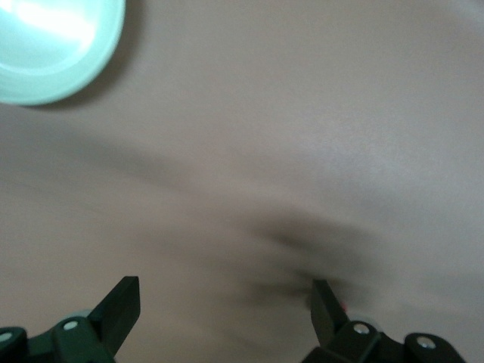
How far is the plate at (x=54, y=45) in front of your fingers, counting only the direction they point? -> Roughly 4.9 inches
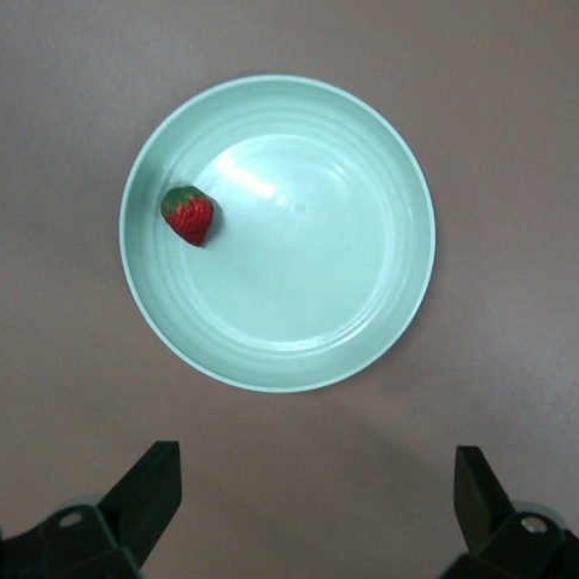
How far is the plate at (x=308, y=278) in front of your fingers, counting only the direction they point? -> Roughly 6.4 inches
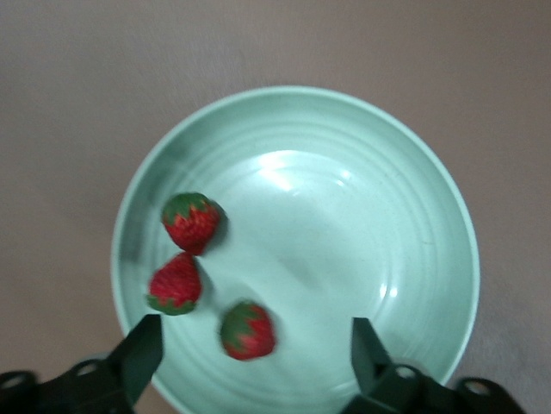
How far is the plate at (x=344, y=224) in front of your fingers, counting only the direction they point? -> Roughly 1.5 inches
